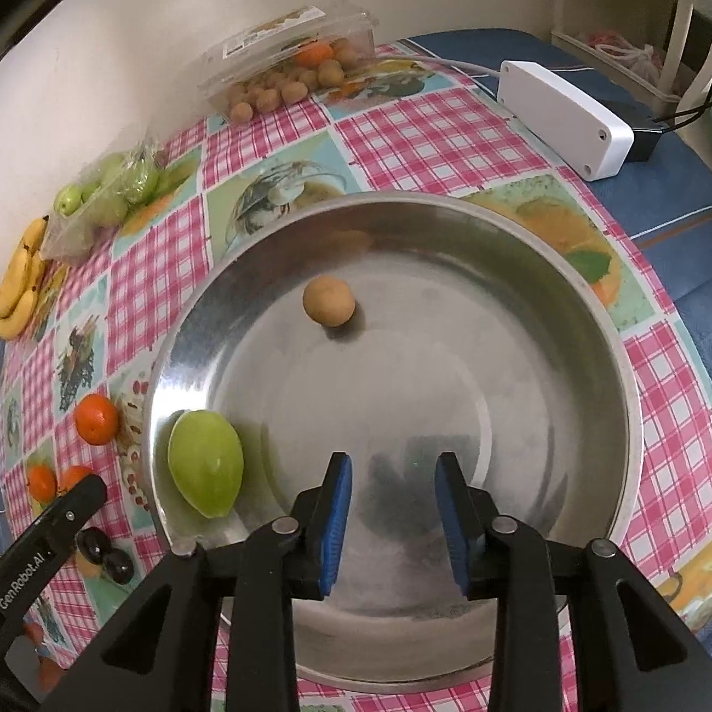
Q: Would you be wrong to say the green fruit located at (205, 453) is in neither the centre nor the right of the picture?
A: no
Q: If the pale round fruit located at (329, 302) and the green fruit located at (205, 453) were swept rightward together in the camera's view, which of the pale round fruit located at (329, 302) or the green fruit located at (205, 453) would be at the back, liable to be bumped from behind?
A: the green fruit
